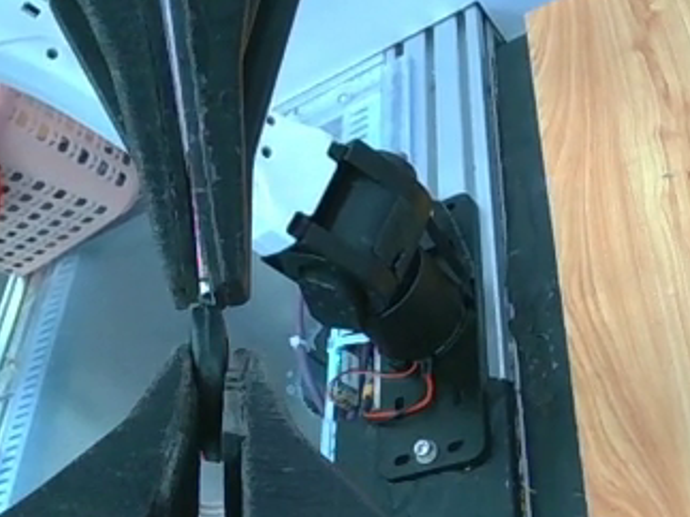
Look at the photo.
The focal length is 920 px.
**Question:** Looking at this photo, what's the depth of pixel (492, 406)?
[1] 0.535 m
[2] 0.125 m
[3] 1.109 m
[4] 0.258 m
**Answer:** 1

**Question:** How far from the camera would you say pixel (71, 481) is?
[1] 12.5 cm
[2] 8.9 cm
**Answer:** 2

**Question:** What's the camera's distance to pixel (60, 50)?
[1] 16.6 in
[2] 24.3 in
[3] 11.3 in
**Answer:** 1

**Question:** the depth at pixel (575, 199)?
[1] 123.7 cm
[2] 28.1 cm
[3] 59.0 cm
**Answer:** 3

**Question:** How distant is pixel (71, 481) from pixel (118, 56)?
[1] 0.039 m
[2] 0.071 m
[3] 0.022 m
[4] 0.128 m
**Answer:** 2

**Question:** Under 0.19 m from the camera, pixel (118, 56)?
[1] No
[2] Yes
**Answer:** 2

